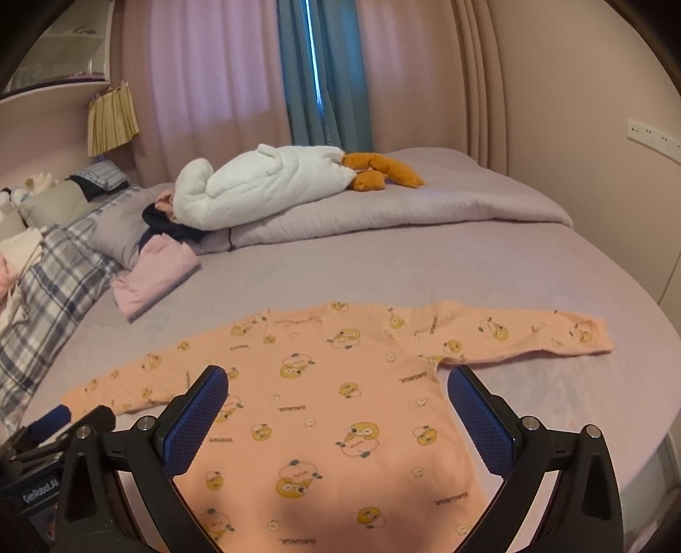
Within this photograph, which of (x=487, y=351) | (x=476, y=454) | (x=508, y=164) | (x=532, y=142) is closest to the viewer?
(x=476, y=454)

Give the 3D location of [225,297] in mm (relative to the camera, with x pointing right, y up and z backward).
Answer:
(-241, -11, -519)

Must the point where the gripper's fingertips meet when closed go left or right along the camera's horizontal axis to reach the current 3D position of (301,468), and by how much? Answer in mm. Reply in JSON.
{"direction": "left", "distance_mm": 42}

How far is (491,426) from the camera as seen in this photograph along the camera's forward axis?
7.0 cm

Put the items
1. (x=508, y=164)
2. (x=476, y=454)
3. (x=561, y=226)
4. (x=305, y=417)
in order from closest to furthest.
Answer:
(x=476, y=454) < (x=305, y=417) < (x=561, y=226) < (x=508, y=164)

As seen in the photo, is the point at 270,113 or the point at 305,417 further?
the point at 270,113

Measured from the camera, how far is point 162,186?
1.000 meters

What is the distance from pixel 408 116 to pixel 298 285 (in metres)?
1.218

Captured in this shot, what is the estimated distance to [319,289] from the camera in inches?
19.80

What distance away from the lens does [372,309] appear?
0.415m

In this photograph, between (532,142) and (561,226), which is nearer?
(561,226)

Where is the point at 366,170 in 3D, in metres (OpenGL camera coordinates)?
(0.089, 0.408, -0.809)

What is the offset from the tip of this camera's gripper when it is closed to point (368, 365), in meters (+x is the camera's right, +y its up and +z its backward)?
(0.037, -0.060, -0.209)

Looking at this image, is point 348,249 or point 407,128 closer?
point 348,249

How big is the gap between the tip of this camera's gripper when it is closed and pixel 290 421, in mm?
200

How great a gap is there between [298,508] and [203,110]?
167.8 centimetres

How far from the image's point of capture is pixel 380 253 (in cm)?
58.4

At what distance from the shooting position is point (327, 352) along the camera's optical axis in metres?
0.365

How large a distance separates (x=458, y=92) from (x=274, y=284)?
145.9cm

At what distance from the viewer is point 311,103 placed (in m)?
1.085

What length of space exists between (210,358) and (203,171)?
0.530 metres

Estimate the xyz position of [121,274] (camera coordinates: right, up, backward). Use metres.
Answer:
(-0.788, 0.065, -0.707)

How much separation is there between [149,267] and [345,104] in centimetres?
117.1

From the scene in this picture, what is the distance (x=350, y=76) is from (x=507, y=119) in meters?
0.983

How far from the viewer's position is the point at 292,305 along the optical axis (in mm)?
471

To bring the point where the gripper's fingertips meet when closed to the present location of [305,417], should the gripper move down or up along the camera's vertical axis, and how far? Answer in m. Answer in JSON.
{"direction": "down", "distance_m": 0.111}

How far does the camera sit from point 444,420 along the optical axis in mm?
254
